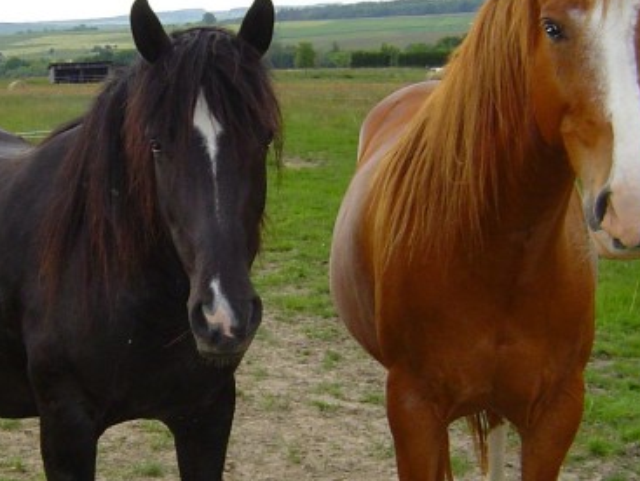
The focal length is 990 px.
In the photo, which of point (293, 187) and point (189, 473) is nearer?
point (189, 473)

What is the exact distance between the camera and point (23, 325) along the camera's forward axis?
309 cm

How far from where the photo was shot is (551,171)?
2.75m

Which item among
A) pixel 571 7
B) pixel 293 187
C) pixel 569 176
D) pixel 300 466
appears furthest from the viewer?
pixel 293 187

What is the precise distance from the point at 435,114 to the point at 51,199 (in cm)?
124

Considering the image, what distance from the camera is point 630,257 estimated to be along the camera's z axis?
7.26 feet

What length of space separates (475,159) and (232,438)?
294 cm

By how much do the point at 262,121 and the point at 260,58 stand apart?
0.23 metres

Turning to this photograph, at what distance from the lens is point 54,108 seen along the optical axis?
76.7 feet

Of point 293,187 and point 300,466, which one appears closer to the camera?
point 300,466

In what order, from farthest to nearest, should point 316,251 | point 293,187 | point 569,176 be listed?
1. point 293,187
2. point 316,251
3. point 569,176

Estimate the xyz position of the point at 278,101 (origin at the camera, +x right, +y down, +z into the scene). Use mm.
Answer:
(-118, -384, 2756)

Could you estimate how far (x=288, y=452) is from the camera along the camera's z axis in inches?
205

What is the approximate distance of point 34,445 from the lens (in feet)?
17.4

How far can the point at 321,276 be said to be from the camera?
28.9 feet

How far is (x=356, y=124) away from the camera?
69.6 feet

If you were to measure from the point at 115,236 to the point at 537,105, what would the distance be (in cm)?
122

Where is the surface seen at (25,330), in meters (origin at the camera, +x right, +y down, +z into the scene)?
(-0.93, 0.29, 3.07)

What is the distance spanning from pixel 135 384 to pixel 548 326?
1234mm

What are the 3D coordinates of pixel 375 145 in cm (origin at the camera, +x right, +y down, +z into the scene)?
(26, -45, 479)

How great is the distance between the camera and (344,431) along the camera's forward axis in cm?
548

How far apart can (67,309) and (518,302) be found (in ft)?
4.38

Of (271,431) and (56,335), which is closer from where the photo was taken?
(56,335)
